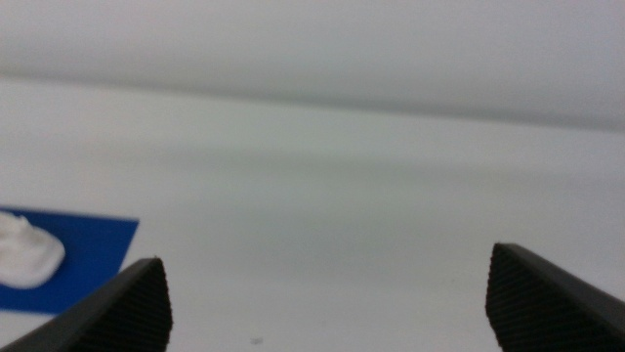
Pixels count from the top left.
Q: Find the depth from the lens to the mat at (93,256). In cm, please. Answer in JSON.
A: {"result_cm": 39.1}
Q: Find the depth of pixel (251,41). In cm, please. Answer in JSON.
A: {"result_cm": 60.4}
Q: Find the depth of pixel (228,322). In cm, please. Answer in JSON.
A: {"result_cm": 35.7}
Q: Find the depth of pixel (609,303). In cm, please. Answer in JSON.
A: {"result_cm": 8.4}
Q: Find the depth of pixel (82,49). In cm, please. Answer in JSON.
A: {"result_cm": 61.7}
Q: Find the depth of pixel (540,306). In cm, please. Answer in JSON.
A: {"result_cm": 9.4}
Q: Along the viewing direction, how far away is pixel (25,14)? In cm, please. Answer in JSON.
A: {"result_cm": 58.1}
